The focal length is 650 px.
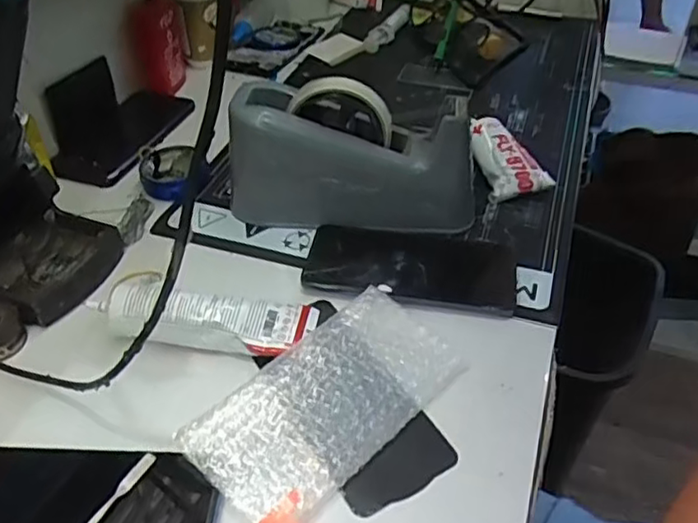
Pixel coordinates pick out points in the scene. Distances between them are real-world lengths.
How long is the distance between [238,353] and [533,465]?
0.670 feet

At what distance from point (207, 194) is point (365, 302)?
0.694ft

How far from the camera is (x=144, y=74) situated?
0.705m

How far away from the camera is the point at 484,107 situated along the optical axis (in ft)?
2.418

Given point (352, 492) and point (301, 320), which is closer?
point (352, 492)

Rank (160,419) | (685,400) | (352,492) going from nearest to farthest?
(352,492)
(160,419)
(685,400)

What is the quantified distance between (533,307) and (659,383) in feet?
3.562

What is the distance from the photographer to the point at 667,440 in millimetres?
1378

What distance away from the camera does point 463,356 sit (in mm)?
444

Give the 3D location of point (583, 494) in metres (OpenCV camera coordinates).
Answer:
(0.451, 0.449, 1.258)

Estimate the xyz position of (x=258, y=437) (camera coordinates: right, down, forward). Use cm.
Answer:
(-5.3, 10.3, 38.0)

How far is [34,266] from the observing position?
497 millimetres

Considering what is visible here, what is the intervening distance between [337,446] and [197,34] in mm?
556

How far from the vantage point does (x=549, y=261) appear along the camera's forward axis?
52.0 cm

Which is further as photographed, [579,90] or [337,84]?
[579,90]

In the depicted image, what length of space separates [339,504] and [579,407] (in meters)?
0.540

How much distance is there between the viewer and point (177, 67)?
736 millimetres

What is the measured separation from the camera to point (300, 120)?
50.5 centimetres

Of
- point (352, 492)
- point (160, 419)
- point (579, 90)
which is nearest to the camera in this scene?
point (352, 492)

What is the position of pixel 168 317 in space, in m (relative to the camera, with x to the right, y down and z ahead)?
(-0.123, 0.038, 0.440)

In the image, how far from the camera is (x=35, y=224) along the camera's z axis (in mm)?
515

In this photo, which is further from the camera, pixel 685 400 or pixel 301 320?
pixel 685 400

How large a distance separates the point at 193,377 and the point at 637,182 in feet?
3.483
